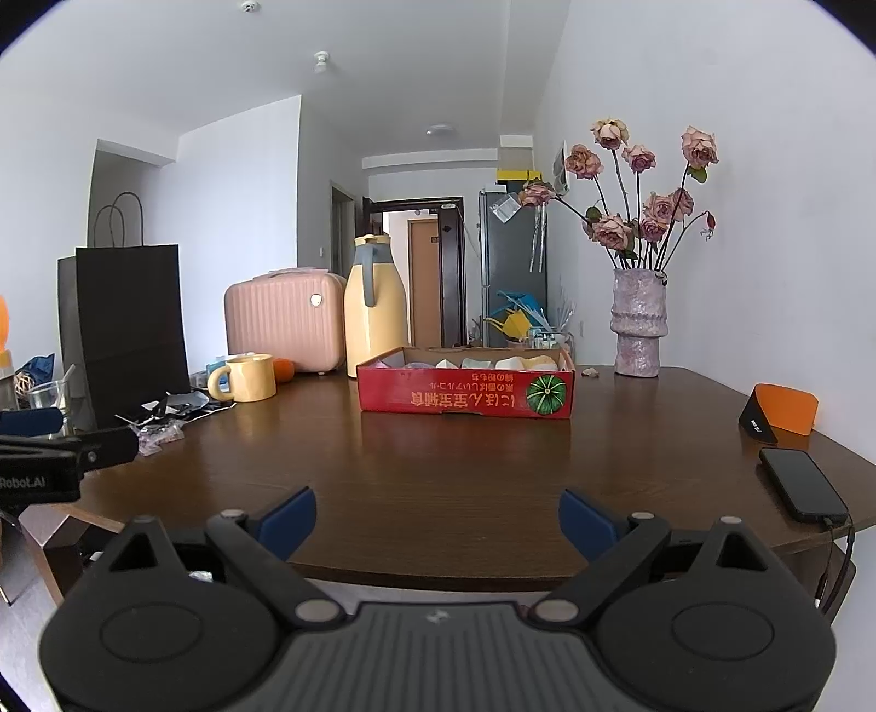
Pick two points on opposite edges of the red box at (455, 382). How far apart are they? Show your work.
Physical size ≈ 32.3 cm
Opposite edges: (358, 381), (573, 384)
Size in the image = √((573 - 358)² + (384 - 381)²) = 215 px
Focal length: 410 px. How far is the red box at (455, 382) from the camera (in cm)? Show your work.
Distance = focal length · physical size / size in the image = 410 · 32.3 / 215 = 61.6 cm
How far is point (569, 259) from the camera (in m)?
2.46
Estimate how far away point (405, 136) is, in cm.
383.3
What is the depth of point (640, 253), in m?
0.76
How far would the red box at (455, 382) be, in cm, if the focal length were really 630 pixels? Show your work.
Distance = focal length · physical size / size in the image = 630 · 32.3 / 215 = 94.6 cm
